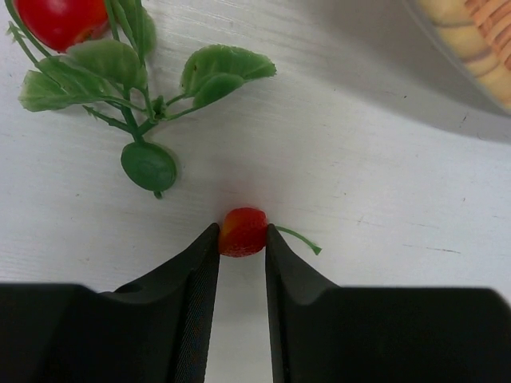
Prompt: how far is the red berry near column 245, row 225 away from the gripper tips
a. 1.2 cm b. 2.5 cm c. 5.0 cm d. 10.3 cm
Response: a. 1.2 cm

